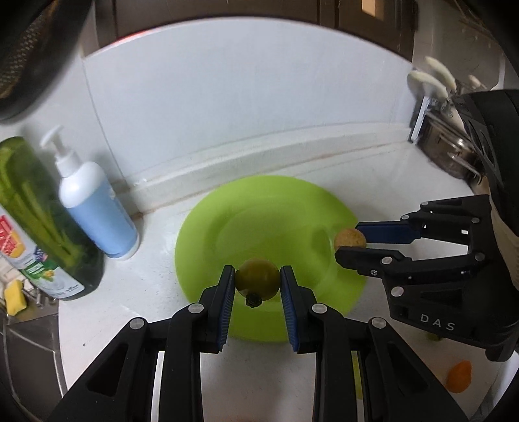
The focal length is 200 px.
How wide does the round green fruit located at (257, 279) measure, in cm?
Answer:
About 2.7 cm
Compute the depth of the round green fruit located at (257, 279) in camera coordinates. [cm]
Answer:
About 10.8 cm
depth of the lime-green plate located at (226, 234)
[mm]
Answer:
About 241 mm
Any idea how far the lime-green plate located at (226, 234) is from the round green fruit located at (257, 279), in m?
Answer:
About 0.139 m
